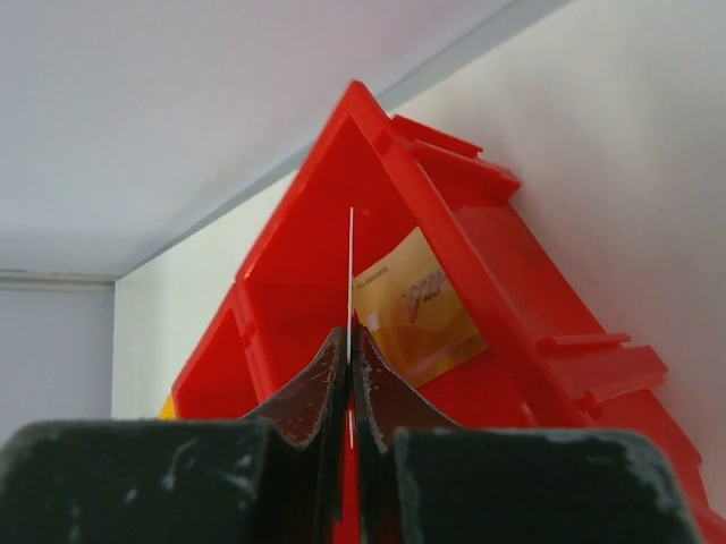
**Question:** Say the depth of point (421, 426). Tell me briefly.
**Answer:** Looks like 7.4cm.

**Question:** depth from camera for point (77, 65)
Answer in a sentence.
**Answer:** The camera is 23.7cm from point (77, 65).

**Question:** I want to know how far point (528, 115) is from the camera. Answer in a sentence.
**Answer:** The camera is 19.0cm from point (528, 115).

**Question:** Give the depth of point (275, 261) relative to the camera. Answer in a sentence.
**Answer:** Its depth is about 21.2cm.

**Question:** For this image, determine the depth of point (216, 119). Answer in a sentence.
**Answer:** Point (216, 119) sits about 29.5cm away.

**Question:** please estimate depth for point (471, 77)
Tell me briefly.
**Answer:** About 21.4cm.

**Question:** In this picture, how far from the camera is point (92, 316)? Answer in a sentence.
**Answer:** I'd say 87.1cm.

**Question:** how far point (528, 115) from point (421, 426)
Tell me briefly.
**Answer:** 16.1cm

